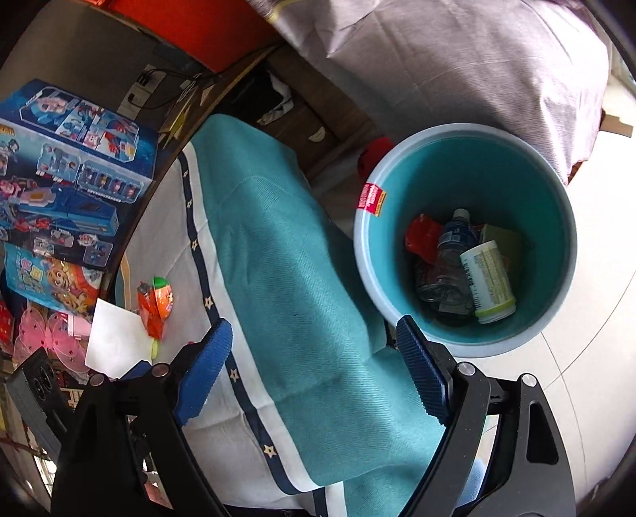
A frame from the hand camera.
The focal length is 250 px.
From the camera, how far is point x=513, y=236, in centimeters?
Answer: 24.4 centimeters.
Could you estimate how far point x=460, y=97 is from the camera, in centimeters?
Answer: 19.3 centimeters.
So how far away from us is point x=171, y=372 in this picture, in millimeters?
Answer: 67 millimeters.
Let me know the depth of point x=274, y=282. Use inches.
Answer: 8.7 inches.
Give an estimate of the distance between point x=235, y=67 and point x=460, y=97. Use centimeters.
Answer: 42.1 centimeters.
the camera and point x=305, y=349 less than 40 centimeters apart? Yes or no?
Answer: Yes.
